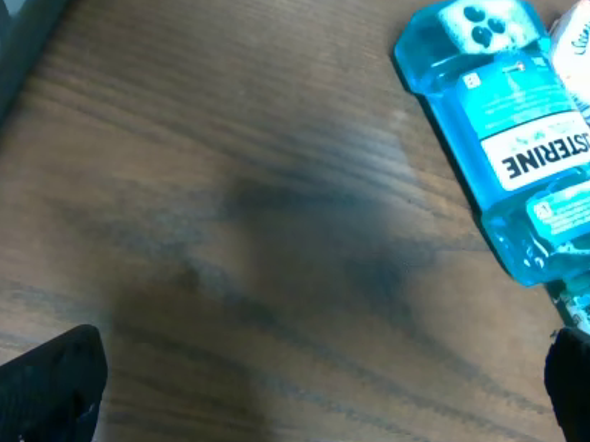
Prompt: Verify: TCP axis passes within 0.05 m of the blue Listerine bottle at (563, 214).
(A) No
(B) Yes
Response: A

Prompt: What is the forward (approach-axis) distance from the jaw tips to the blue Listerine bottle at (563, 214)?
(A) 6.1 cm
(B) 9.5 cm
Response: B

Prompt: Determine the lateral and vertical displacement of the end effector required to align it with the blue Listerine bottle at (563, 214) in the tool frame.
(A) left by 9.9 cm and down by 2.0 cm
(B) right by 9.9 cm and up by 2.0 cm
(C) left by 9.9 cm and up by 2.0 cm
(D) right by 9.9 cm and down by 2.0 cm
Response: D

